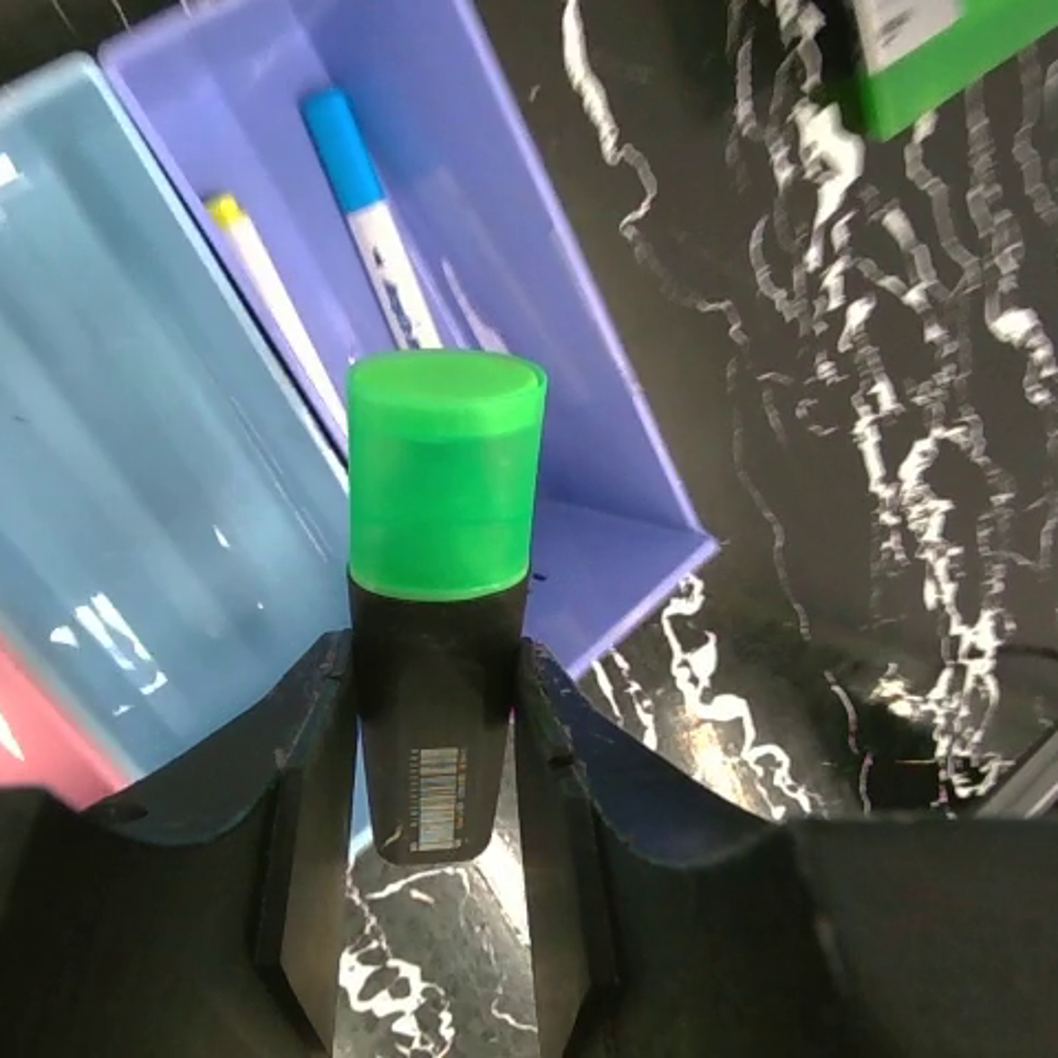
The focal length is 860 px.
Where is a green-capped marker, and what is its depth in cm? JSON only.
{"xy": [444, 424], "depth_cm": 10.2}
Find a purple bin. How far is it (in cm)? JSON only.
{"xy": [214, 78], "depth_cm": 22.0}
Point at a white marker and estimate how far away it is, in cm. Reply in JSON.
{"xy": [327, 115], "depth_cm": 22.7}
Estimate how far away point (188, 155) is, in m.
0.221
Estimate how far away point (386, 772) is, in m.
0.143
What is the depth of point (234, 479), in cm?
24.5
